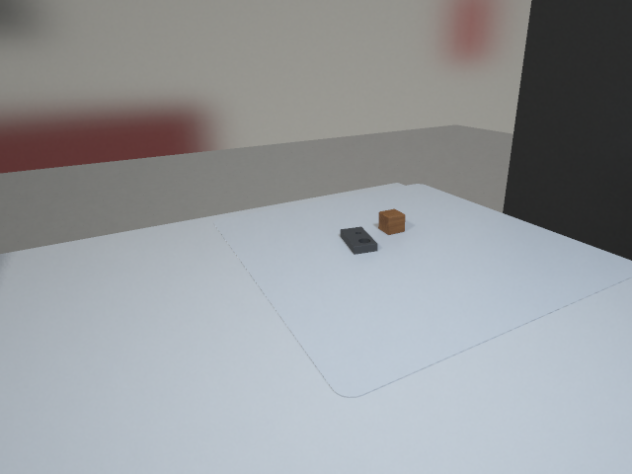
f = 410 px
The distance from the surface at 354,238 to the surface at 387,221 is 2 in.
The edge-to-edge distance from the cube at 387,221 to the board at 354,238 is 1 in.
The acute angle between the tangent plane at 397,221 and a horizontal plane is 89°.
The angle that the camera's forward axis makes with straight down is 67°.
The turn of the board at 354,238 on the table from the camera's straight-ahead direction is 12°.
